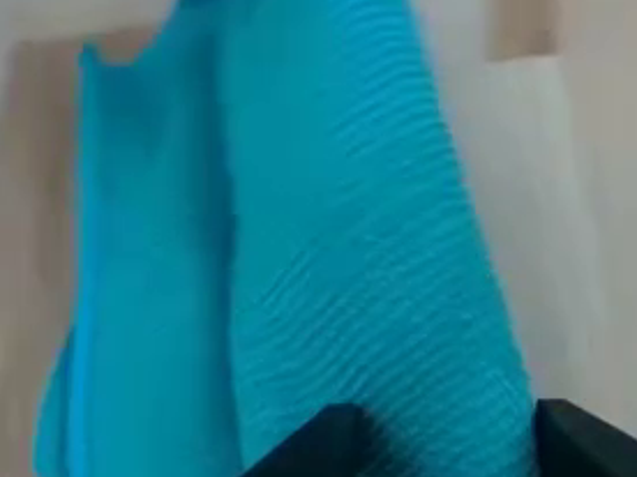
| which nearer the surface at 213,471 or the surface at 195,233 | surface at 213,471 |
| which nearer the surface at 481,19 or the surface at 391,61 | surface at 391,61 |
| which nearer the surface at 12,132 or the surface at 594,259 | surface at 594,259 |
| camera depth of the surface at 65,349 (mm) | 155 |
| the surface at 391,61 distance from the surface at 12,132 (mm) | 110 |
| dist the surface at 594,259 to the surface at 481,19 (mm) | 67 |
